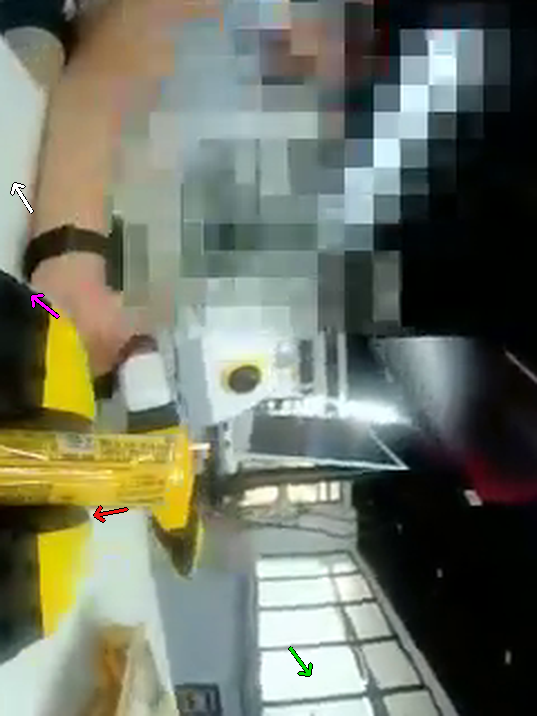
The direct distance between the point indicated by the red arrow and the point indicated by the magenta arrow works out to 40.2 cm.
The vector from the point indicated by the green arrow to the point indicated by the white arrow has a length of 450.7 cm.
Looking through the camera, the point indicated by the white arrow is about 30.4 cm away.
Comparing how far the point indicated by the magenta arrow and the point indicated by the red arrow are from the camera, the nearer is the point indicated by the magenta arrow.
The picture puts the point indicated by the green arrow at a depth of 361.1 cm.
